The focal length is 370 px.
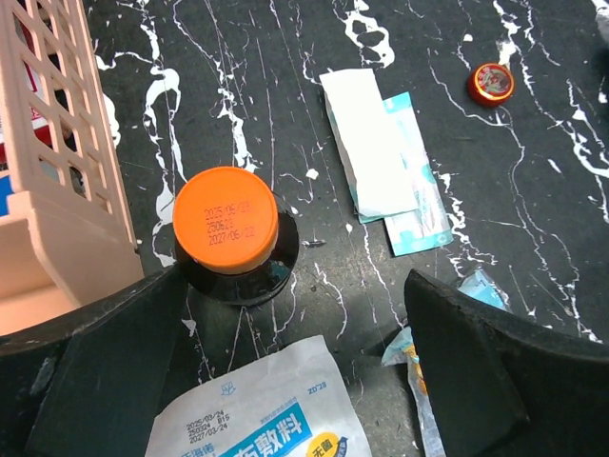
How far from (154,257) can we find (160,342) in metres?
0.079

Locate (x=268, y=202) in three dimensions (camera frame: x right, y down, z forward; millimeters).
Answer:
(-8, -8, 107)

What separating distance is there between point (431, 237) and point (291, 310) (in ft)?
0.271

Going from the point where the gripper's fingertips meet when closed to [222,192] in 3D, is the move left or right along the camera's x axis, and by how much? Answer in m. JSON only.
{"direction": "left", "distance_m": 0.020}

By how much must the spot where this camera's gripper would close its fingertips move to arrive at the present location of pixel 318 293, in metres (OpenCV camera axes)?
(0.013, 0.013, 0.044)

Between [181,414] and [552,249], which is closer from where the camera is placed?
[181,414]

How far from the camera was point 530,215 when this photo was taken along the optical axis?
209mm

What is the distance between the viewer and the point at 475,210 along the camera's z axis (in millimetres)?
208

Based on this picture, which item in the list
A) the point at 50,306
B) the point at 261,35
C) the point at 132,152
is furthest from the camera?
the point at 261,35

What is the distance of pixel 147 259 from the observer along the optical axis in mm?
193

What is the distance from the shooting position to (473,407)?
0.090m

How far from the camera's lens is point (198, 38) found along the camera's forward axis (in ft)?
0.732

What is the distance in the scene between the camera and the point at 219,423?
0.531 feet

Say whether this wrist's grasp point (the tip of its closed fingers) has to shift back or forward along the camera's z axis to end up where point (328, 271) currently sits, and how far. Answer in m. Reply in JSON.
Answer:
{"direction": "forward", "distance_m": 0.047}

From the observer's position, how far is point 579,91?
0.750ft

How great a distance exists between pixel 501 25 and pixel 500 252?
0.149 meters

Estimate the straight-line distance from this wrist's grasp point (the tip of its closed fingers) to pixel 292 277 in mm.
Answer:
46

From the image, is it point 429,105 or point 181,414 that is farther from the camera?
point 429,105

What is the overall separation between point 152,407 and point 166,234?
98 mm

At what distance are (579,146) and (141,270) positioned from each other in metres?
0.259

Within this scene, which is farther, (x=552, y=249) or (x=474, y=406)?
(x=552, y=249)

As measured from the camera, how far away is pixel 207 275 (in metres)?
0.127

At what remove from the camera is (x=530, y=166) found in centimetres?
21.6

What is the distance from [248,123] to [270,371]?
0.133 m

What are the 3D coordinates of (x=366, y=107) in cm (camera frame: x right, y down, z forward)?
(3.9, -6.9, 20.8)

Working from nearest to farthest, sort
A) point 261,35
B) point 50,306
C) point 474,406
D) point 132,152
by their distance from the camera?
1. point 474,406
2. point 50,306
3. point 132,152
4. point 261,35

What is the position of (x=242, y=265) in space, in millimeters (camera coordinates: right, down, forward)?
(-15, 9, 103)
